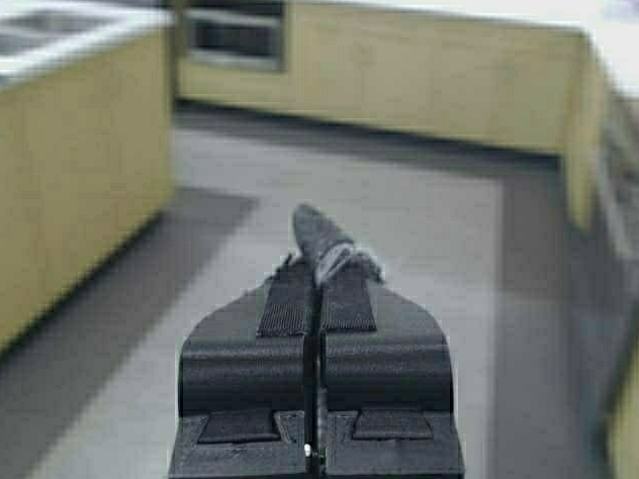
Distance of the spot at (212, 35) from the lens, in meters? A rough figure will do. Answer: 3.65
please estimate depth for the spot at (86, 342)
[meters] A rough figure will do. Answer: 2.06
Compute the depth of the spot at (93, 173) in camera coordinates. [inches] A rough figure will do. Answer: 86
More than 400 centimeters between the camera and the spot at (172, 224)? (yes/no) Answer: No.
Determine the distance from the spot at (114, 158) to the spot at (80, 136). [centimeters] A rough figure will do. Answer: 22
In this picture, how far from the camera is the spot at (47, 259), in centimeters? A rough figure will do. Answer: 203
